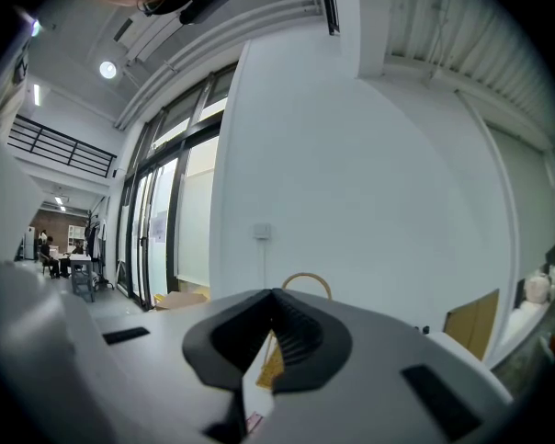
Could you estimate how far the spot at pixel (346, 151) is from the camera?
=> ~674 mm
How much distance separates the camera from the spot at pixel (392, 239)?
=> ~556 mm
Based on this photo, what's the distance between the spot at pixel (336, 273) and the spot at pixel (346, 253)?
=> ~108 mm
